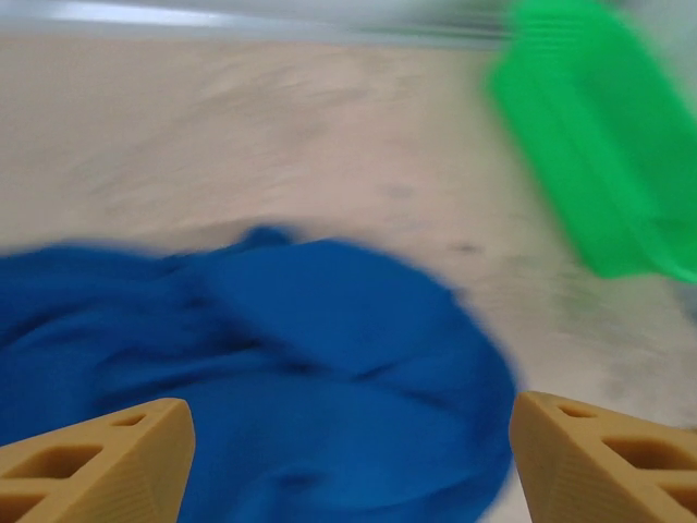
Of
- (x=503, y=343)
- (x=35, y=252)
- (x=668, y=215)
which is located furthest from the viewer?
(x=668, y=215)

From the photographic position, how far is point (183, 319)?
0.288 meters

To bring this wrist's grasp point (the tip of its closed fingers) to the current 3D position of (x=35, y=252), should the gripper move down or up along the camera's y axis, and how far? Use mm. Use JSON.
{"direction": "up", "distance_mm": 39}

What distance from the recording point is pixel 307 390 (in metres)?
0.287

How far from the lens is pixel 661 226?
0.585 m

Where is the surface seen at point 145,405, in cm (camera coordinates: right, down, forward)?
(-4.1, 3.0, 8.7)

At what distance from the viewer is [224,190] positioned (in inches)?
14.21

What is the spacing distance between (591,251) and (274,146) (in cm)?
37.1

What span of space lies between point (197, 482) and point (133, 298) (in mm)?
123

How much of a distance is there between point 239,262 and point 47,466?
23.4 centimetres

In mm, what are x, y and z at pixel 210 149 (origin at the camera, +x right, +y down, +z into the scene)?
(-116, -95, 370)

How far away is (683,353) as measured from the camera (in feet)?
1.726

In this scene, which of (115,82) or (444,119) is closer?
(115,82)

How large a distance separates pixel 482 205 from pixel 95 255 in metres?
0.384

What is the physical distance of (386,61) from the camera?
50.7cm

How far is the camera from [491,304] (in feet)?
1.418

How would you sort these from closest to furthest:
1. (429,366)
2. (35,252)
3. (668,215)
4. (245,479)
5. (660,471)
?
1. (660,471)
2. (245,479)
3. (35,252)
4. (429,366)
5. (668,215)

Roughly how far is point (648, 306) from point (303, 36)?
1.751 ft

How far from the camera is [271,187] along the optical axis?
0.380m

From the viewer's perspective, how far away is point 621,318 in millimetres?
504

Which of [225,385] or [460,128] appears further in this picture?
[460,128]

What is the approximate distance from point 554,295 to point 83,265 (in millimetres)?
455

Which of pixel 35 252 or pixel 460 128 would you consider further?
pixel 460 128

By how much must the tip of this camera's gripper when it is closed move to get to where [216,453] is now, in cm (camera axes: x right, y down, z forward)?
(-7.7, 8.2, 15.8)

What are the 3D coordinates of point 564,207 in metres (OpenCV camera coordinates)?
(0.259, -0.060, 0.495)

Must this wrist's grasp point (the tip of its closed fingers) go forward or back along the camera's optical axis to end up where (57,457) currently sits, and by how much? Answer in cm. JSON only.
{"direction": "back", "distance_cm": 2.2}

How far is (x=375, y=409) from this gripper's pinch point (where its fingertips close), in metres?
0.223
